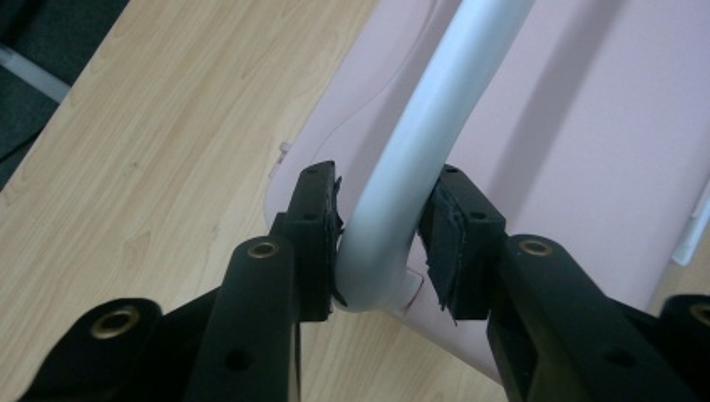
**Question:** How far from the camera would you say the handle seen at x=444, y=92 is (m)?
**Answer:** 0.092 meters

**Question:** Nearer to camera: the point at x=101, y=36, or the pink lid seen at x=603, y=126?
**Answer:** the pink lid seen at x=603, y=126

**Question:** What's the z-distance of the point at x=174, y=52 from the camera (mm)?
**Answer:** 381 millimeters

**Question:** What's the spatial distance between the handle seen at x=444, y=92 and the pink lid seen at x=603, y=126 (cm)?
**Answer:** 13.9 centimeters

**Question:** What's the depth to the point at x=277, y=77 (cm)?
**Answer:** 35.1 centimeters

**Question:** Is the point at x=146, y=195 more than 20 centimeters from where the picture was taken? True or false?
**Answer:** true

